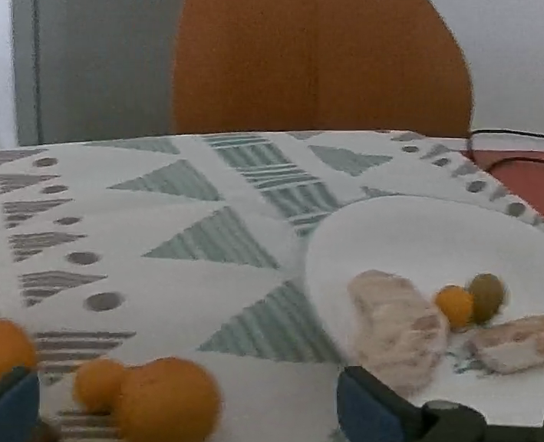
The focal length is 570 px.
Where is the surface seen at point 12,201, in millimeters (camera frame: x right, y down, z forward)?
(-172, -14, 354)

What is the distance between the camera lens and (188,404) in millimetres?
203

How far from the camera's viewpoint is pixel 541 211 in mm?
481

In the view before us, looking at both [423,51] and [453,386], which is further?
[423,51]

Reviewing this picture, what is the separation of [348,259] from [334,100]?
525 millimetres

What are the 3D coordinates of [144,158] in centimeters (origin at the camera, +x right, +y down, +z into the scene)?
(-9.8, -4.9, 43.4)

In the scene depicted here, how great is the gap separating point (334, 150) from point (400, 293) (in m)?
0.228

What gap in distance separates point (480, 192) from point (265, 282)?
233 mm

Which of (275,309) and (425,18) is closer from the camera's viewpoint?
(275,309)

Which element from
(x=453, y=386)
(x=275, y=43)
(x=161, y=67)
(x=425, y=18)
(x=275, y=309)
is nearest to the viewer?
(x=453, y=386)

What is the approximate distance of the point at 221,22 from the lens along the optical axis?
660 mm

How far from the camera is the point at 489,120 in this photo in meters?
1.101

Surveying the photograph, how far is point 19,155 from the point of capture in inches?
16.39

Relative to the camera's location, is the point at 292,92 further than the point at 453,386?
Yes

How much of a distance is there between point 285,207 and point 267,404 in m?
0.172

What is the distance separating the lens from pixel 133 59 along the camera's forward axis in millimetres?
1568

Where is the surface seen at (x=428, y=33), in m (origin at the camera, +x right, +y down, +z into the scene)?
(0.238, -0.276, 0.796)

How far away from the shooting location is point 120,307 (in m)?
0.274

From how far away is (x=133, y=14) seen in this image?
1504mm

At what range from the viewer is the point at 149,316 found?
27.4 cm

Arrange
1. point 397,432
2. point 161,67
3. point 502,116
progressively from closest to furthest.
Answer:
point 397,432, point 502,116, point 161,67

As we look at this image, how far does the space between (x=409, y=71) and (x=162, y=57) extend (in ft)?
3.243

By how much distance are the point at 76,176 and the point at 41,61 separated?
4.065 feet
